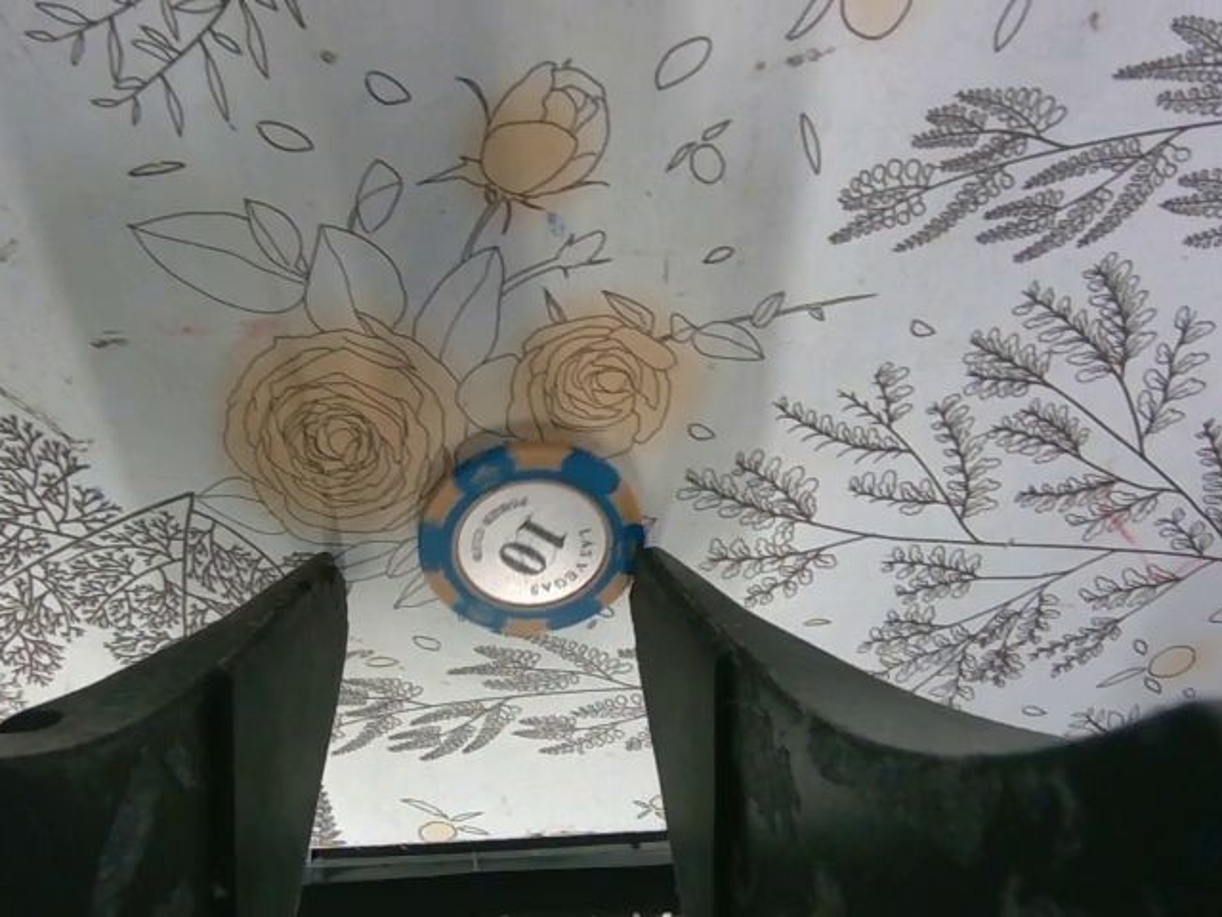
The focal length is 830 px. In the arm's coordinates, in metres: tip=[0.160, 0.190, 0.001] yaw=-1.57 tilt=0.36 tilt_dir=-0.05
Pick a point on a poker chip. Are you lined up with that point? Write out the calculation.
Poker chip: at (533, 516)
Going straight down, the gripper lands at: (488, 569)
Error right in the image ≈ 0.008 m
Error up in the image ≈ 0.012 m
Image right, in the arm's axes = (cos(yaw), sin(yaw)) = (cos(-1.57), sin(-1.57)) = (0.001, -1.000)
Image up, in the arm's axes = (-sin(yaw), cos(yaw)) = (1.000, 0.001)
Move = error right × image right + error up × image up = 0.008 × (0.001, -1.000) + 0.012 × (1.000, 0.001) = (0.012, -0.008) m
Goal = tip + move = (0.160, 0.190) + (0.012, -0.008) = (0.172, 0.182) m
Distance to move = √(0.012² + (-0.008)²) = 0.014 m
Lined up (within 0.02 m)? 0.014 < 0.02, so yes
